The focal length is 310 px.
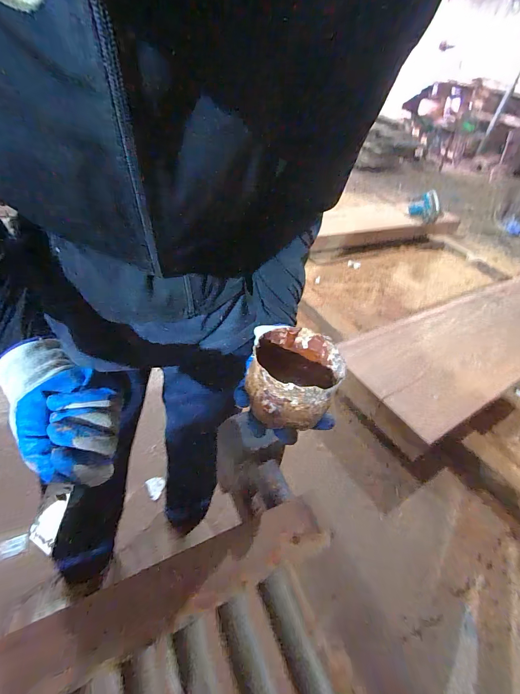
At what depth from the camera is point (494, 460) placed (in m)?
1.230

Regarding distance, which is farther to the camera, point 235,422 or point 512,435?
point 512,435

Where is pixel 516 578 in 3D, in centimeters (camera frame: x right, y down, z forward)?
(80.0, 72.2, 96.1)

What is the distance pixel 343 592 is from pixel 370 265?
252.9cm

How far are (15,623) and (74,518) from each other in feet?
0.839

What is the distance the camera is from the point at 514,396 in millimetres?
1597

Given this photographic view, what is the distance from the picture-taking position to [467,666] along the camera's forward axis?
2.586ft

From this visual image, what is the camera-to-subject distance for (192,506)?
92.4 cm

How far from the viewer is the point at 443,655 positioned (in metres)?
0.811

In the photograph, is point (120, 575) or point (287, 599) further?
point (120, 575)

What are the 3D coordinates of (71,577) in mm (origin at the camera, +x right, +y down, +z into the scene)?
(-491, 600, 802)

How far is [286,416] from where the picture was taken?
308 mm

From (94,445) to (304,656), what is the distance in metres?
0.254

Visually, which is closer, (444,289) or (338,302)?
(338,302)

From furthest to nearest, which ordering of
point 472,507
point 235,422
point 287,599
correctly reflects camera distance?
1. point 472,507
2. point 235,422
3. point 287,599

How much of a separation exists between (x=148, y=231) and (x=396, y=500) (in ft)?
4.086

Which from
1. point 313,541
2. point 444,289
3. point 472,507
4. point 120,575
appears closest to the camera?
point 313,541

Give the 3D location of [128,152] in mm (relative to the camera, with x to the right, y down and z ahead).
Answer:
(-66, -97, 154)

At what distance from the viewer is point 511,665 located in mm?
804

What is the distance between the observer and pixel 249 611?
0.927 feet

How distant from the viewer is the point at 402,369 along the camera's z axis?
1342 mm

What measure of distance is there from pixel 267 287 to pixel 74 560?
0.824 m

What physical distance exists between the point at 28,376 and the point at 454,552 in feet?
4.116
